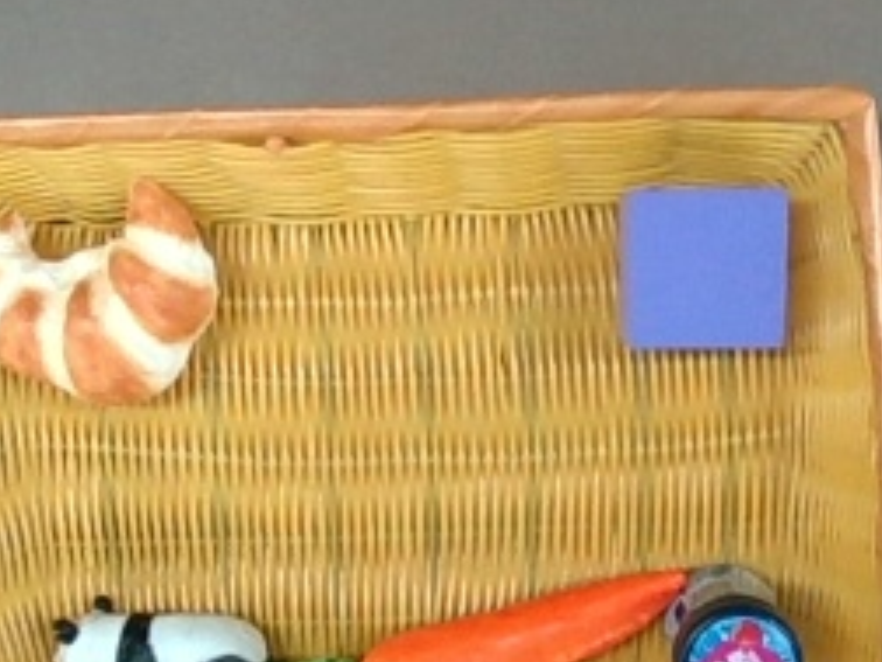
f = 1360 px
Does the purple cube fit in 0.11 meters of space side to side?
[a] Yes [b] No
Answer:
[a]
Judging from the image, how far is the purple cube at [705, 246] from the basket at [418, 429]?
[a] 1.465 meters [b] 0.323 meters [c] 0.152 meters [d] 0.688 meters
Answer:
[c]
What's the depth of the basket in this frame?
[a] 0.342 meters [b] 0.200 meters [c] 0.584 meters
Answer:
[c]
